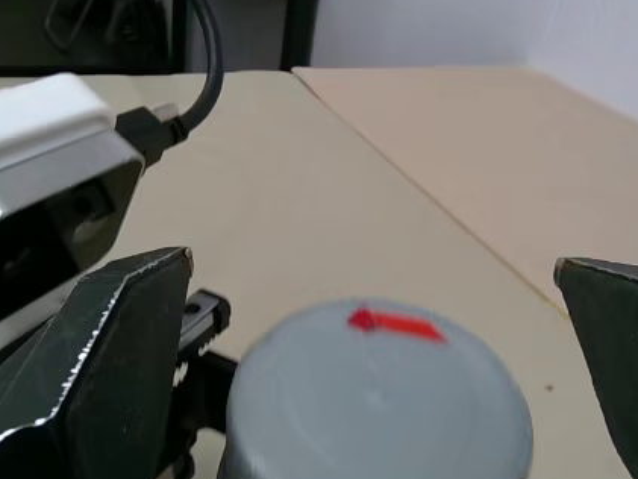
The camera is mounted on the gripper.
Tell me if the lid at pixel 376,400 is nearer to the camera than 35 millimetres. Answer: nope
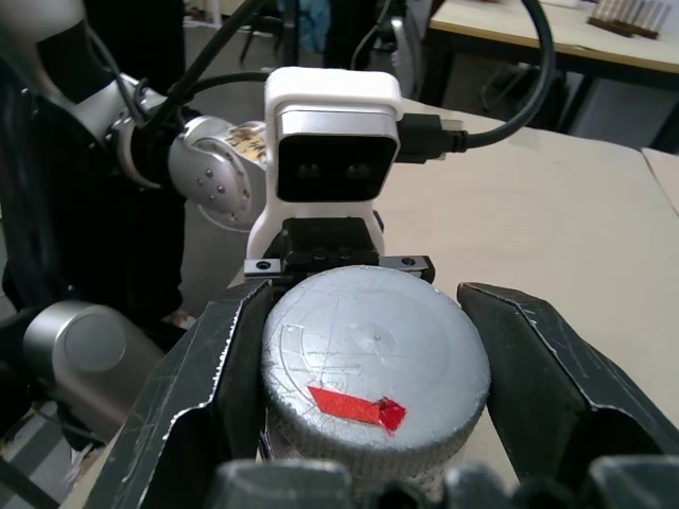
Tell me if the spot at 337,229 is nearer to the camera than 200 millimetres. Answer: yep
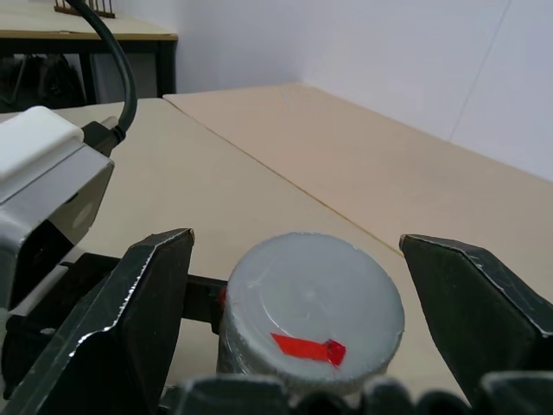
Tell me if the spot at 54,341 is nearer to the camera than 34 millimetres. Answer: nope
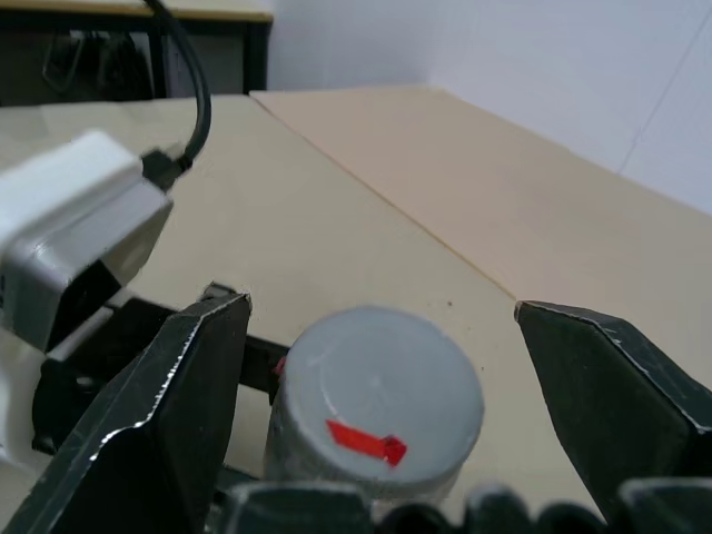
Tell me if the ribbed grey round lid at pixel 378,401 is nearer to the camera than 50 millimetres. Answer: nope
